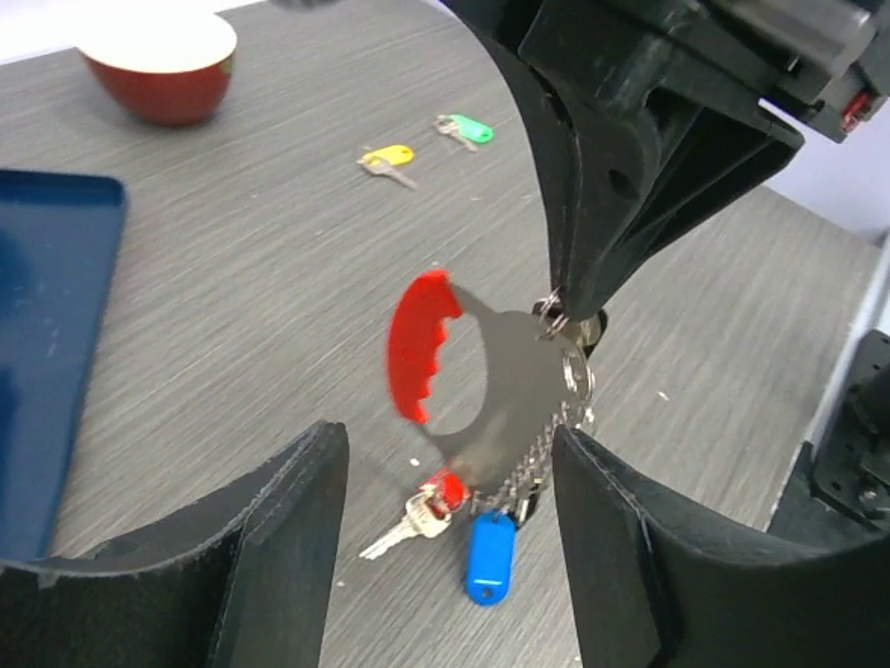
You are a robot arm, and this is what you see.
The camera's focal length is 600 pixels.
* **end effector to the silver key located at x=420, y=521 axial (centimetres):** 5.9
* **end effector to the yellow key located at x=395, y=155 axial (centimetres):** 40.1
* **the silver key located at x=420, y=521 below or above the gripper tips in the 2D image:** below
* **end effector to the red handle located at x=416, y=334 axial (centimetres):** 8.3
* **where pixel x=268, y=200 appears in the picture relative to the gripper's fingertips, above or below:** above
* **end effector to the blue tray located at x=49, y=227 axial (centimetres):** 24.9
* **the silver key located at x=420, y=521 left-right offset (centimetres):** left 1.9
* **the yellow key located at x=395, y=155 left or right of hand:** left
